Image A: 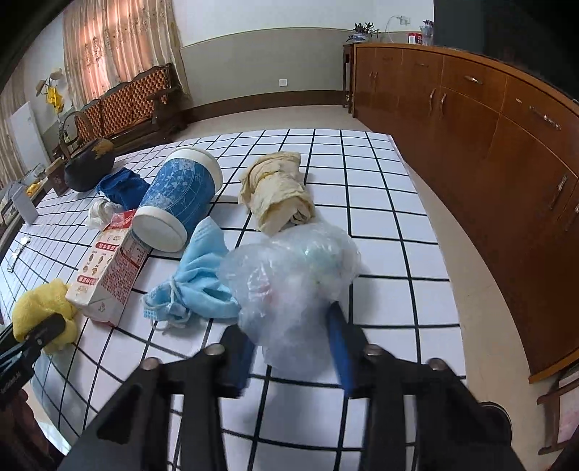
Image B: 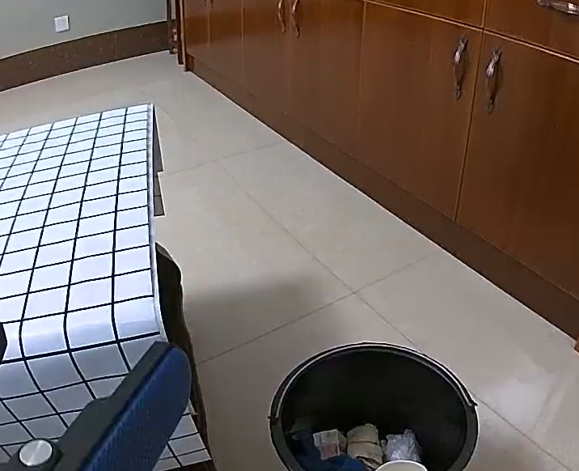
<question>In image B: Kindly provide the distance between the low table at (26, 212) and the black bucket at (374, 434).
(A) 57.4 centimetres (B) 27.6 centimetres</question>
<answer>(A) 57.4 centimetres</answer>
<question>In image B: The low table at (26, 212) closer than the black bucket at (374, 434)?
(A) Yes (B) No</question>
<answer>(A) Yes</answer>
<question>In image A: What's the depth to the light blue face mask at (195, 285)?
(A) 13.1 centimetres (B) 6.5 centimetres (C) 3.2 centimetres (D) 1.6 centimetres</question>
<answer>(A) 13.1 centimetres</answer>
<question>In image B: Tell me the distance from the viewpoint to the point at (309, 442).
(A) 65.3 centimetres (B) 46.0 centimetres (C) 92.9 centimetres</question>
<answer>(A) 65.3 centimetres</answer>
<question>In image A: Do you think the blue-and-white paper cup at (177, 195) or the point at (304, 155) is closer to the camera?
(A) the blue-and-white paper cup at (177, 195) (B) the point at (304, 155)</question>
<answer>(A) the blue-and-white paper cup at (177, 195)</answer>
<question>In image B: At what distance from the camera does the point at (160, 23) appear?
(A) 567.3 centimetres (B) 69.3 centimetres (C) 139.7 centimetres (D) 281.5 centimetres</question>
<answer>(D) 281.5 centimetres</answer>
